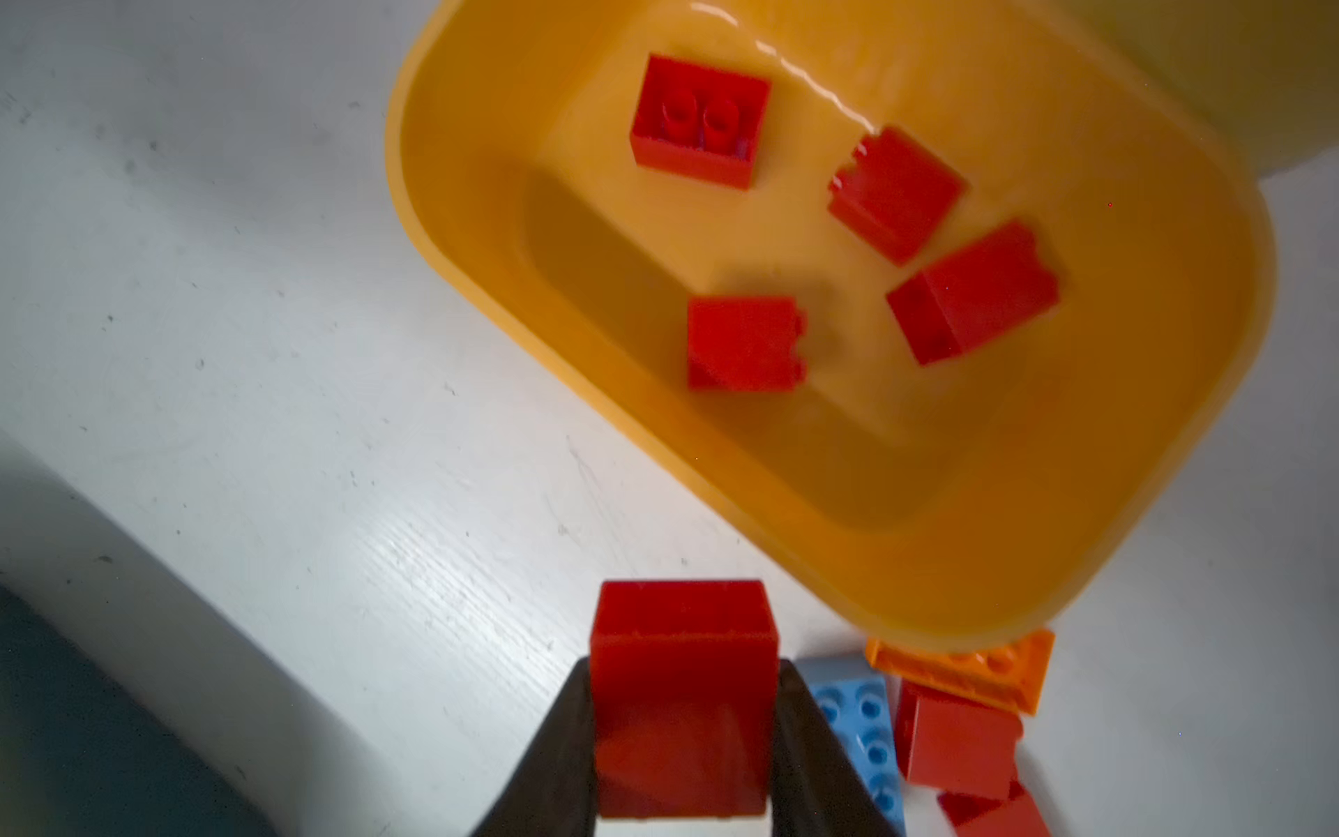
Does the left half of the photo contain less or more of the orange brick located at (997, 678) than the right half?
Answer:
less
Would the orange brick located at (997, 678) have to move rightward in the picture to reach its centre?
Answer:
no
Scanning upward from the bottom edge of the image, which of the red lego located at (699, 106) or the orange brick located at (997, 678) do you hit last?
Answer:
the red lego
